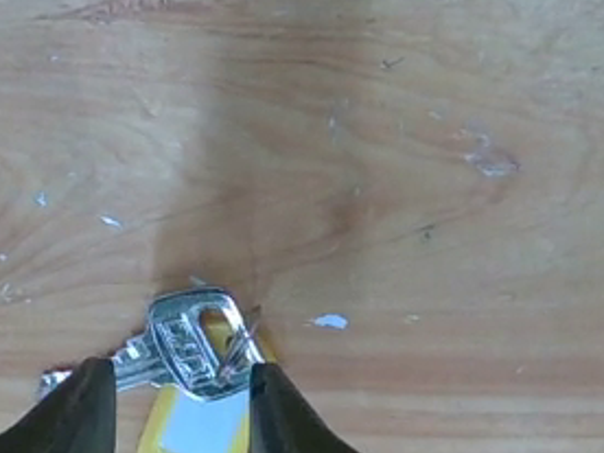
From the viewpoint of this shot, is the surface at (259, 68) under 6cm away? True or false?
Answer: false
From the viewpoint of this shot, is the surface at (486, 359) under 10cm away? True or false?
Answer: false
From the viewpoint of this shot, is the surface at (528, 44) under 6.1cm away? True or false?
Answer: false
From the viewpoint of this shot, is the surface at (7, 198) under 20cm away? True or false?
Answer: true
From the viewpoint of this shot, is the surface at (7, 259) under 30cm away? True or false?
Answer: true
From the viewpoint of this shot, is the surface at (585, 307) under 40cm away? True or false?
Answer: true
